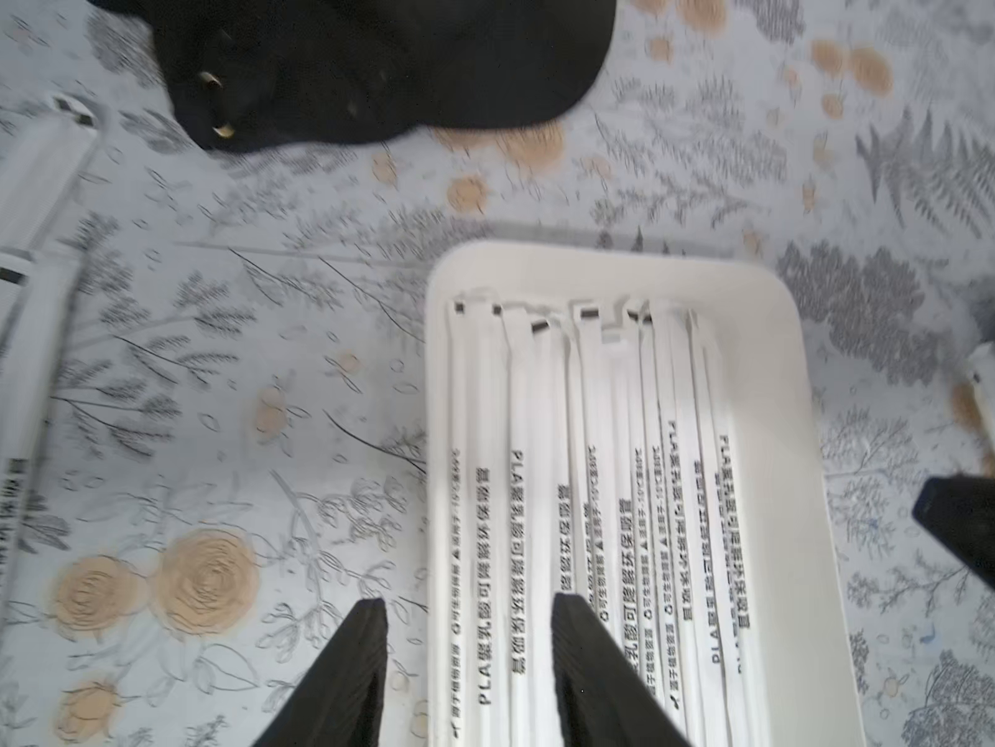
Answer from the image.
Q: How far laterally do the gripper fingers have to travel to be aligned with the packed straws located at (602, 453)? (Unit: cm) Tell me briefly.
A: Maybe 6.9 centimetres right.
Q: How far into the scene is the packed straws located at (602, 453), counting from the camera? (Unit: cm) Tell me briefly.
A: Somewhere near 20.6 centimetres.
